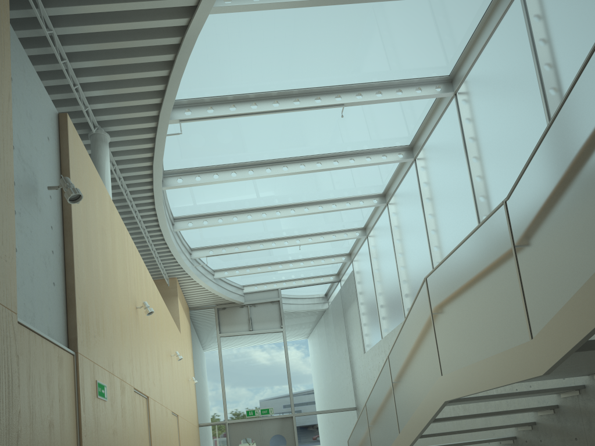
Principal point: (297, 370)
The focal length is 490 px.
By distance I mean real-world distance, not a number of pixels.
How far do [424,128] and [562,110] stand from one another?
610 cm

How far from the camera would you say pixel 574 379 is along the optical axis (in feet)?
17.0

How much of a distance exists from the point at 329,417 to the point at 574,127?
1240 centimetres

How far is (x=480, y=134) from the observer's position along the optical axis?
260 inches

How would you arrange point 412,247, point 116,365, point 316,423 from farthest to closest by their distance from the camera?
point 316,423
point 412,247
point 116,365

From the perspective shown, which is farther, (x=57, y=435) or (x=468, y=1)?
(x=468, y=1)

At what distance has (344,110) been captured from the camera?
743cm

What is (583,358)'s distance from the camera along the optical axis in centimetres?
345

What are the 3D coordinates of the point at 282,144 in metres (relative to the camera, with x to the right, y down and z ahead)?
(-0.25, -3.68, 8.02)

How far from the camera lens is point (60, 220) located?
3931mm

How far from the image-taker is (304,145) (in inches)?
322

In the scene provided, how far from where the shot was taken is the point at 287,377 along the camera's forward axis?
48.7 ft

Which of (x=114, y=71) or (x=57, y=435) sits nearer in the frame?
(x=57, y=435)

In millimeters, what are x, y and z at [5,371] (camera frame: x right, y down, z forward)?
(-1525, 4, 2579)

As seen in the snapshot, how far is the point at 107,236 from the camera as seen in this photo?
5178 mm

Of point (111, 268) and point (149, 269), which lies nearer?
point (111, 268)

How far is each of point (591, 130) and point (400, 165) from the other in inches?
288

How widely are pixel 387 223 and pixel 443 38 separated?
441 cm

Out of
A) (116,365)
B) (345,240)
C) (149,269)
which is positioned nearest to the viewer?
(116,365)

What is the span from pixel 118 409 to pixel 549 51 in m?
5.77

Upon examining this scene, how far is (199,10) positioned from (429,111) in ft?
14.7

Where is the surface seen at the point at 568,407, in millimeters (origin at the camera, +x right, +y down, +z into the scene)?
(2923, 402, 5323)

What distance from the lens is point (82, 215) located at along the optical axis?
4.29 meters
